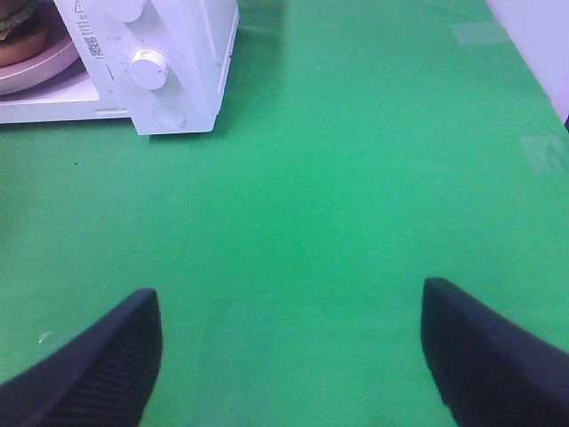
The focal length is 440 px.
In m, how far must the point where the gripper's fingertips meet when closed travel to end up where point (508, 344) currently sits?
0.050

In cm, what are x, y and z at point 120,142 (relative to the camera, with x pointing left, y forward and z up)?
(20.2, 54.8, 6.7)

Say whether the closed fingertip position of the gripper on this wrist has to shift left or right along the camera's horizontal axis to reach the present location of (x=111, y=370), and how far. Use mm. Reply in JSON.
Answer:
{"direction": "left", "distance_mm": 39}

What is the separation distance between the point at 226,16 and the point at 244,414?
485 millimetres

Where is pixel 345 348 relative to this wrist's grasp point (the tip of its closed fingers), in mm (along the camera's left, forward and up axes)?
(-44, 246, -83)

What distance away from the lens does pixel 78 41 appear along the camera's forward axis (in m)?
0.438

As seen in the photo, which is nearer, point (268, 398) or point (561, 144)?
point (268, 398)

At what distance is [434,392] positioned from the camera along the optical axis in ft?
1.101

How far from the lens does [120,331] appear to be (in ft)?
0.304

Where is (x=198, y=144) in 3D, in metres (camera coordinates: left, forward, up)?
(0.103, 0.534, 0.063)

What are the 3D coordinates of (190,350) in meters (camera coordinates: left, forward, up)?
(0.078, 0.371, -0.127)

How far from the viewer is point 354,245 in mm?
425

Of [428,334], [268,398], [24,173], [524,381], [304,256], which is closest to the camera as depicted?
[524,381]

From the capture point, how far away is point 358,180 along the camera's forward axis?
480mm

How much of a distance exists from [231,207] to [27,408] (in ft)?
1.316

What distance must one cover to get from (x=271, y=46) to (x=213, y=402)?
49.8cm

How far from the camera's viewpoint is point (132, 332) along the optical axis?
98mm

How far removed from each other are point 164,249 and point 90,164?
168 millimetres

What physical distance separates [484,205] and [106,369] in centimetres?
42.9

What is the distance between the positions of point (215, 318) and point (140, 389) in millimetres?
291

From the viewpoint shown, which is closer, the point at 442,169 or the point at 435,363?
the point at 435,363

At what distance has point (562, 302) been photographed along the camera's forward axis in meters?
0.373

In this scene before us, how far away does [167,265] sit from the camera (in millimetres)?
427

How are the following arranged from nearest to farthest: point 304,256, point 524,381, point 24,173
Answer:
point 524,381, point 304,256, point 24,173

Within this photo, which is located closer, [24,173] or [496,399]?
[496,399]

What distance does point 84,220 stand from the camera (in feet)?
1.553

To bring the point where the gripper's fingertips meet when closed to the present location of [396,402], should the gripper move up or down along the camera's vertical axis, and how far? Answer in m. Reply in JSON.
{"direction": "down", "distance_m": 0.113}
